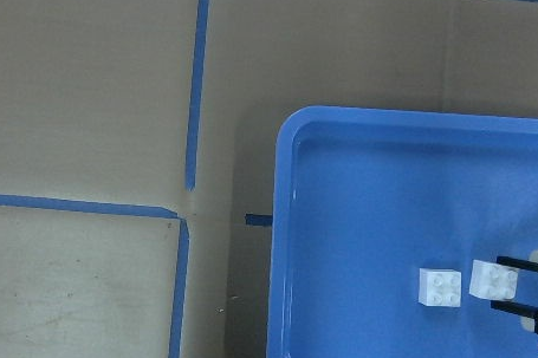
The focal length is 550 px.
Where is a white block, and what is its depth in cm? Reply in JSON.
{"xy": [440, 286], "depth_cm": 50.8}
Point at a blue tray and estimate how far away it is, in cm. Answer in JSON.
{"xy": [387, 194], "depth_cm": 53.0}
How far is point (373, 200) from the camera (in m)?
0.53
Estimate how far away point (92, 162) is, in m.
0.52
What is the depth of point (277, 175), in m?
0.49
